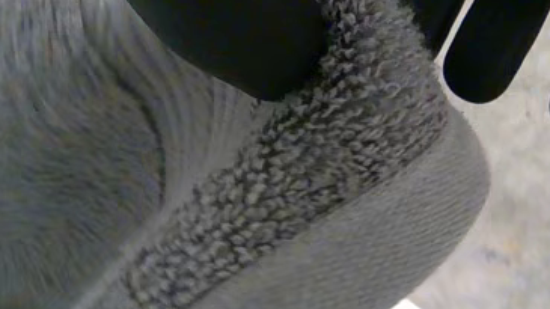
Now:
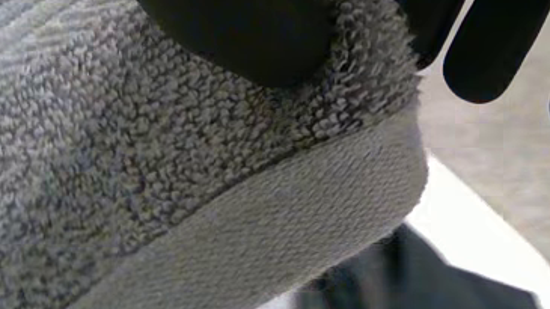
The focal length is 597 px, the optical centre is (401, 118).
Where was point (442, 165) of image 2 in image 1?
out of view
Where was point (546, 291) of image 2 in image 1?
out of view
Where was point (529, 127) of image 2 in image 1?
out of view
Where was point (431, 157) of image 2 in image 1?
out of view
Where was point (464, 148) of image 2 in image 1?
out of view
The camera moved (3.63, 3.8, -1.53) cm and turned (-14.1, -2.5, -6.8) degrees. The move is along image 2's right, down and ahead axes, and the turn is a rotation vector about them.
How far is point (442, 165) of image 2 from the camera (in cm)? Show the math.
Same point in image 1: out of view, so can't triangulate
Estimated depth ≈ 74.9 cm
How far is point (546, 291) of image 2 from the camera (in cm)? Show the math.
Same point in image 1: out of view, so can't triangulate
Estimated depth ≈ 69.5 cm
